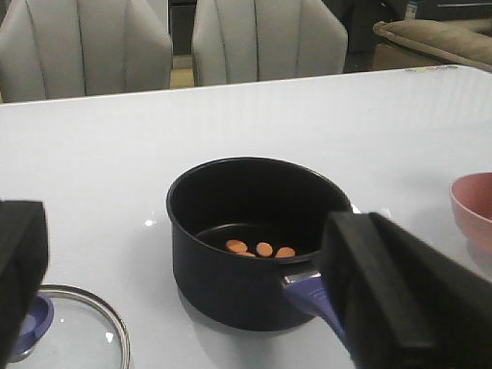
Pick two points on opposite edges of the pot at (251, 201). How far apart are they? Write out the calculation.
Physical size: about 17.4 cm
Edge pixels: (250, 330), (262, 158)
Size in pixels = sqrt((262 - 250)^2 + (330 - 158)^2) = 172 px
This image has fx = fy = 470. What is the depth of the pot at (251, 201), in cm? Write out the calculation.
Depth = focal length * physical size / size in pixels = 470 * 17.4 / 172 = 47.5 cm
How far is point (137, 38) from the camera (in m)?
1.339
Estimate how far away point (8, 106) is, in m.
0.888
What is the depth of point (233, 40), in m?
1.423
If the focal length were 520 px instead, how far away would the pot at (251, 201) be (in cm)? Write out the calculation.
Depth = focal length * physical size / size in pixels = 520 * 17.4 / 172 = 52.6 cm
